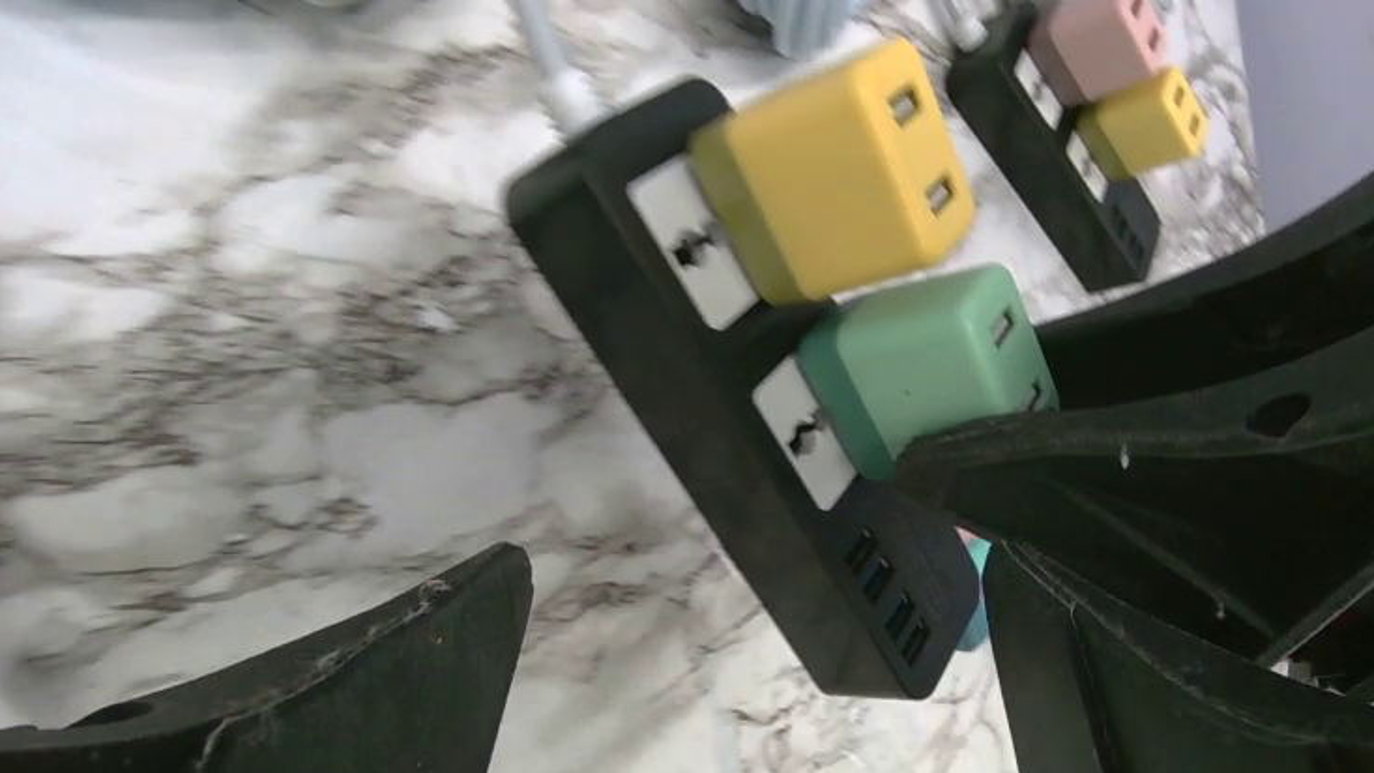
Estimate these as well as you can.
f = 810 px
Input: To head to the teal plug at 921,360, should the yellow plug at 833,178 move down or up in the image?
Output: down
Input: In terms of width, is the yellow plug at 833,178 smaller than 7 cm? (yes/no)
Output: Yes.
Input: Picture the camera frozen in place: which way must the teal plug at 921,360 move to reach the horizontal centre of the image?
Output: left
